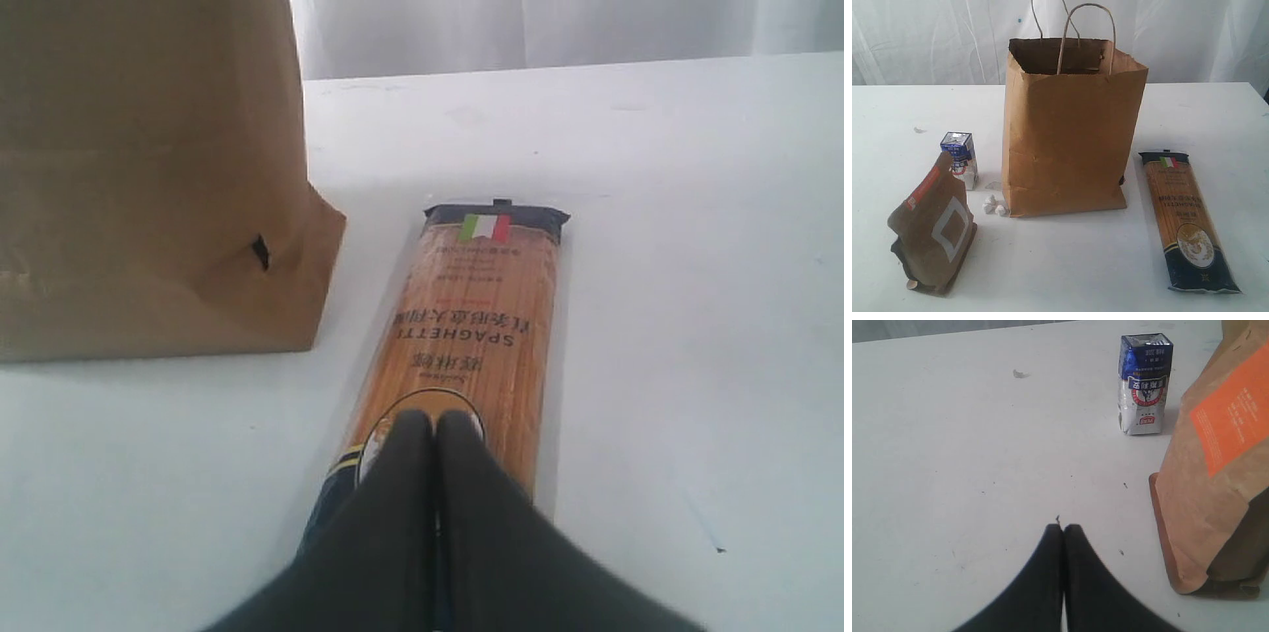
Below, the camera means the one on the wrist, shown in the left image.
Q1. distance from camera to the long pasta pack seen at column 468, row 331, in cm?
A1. 33.1cm

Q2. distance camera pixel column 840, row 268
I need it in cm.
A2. 37.9cm

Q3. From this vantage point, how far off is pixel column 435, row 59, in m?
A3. 0.783m

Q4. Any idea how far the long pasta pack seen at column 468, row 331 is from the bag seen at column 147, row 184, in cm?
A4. 16.6cm

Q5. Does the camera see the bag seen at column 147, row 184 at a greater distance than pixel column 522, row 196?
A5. no

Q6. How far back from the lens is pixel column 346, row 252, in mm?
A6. 446mm

